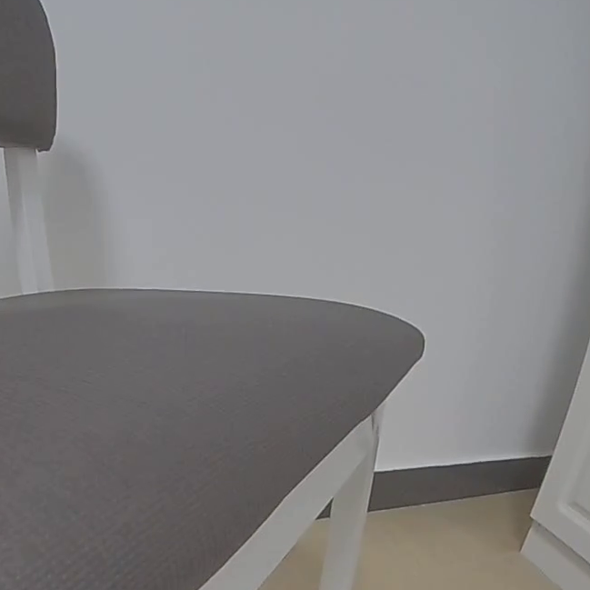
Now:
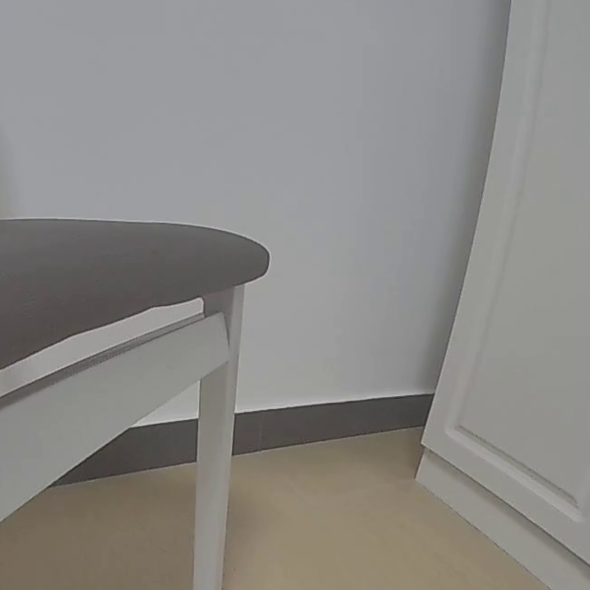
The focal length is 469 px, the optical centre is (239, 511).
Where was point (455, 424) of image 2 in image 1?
[568, 500]
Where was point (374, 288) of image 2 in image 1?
[488, 349]
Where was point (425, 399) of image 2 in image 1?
[536, 466]
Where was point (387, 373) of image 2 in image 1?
[497, 433]
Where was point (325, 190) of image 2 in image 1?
[445, 248]
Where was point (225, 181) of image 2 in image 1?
[345, 237]
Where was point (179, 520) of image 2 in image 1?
[282, 587]
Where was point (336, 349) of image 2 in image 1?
[447, 411]
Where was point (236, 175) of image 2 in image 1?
[357, 232]
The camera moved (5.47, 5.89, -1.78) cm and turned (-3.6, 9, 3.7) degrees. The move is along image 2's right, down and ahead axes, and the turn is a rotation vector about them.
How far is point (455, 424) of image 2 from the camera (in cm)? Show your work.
Match in image 1: (568, 500)
Lens distortion: too large to triangulate
Depth by eye ~ 80.1 cm
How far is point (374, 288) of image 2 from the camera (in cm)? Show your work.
Match in image 1: (488, 349)
Lens distortion: too large to triangulate
Depth by eye ~ 87.5 cm
